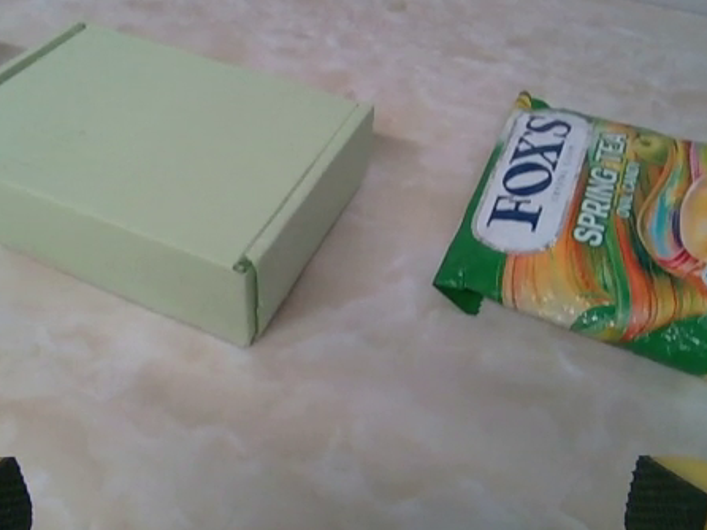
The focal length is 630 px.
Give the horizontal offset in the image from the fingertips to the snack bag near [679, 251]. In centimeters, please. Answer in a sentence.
I need to move sideways to line up with the snack bag near [679, 251], and the move is 13 cm to the right.

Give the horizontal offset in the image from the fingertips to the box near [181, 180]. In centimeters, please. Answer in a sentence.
I need to move sideways to line up with the box near [181, 180], and the move is 5 cm to the left.

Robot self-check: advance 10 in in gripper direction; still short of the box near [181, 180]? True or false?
false

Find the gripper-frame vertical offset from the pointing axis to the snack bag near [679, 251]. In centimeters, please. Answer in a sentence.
For the arm to point straight at the snack bag near [679, 251], its up/down shift in the end effector's frame is 3 cm down.

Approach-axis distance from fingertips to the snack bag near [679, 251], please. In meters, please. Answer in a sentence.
The remaining forward travel before the fingers are even with the snack bag near [679, 251] is 0.14 m.

